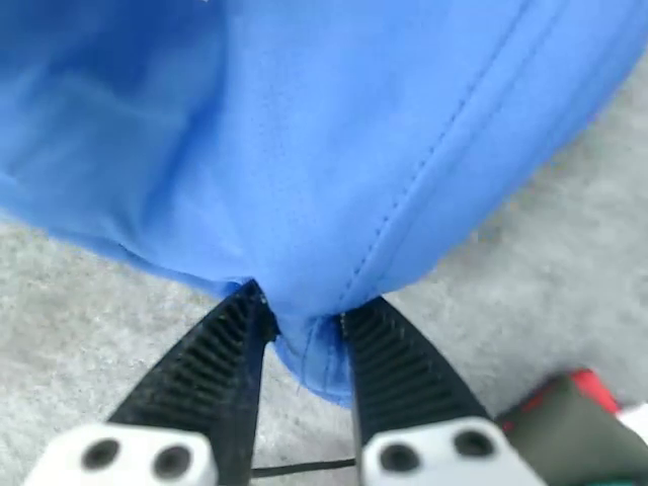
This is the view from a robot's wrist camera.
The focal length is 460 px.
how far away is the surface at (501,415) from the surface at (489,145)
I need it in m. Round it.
approximately 0.16 m
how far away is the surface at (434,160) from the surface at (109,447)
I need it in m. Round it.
approximately 0.09 m
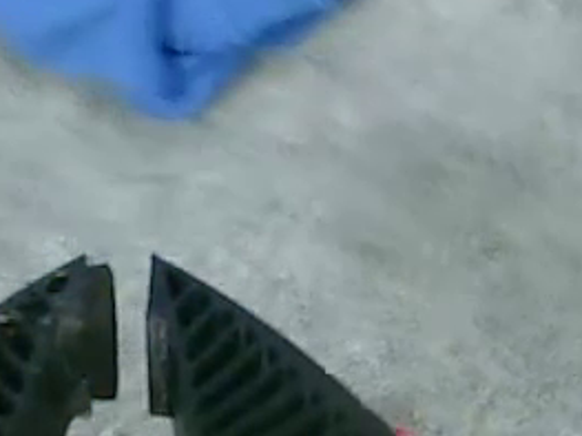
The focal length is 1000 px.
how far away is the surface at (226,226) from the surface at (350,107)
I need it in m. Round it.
approximately 0.04 m
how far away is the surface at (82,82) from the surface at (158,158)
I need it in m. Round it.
approximately 0.03 m
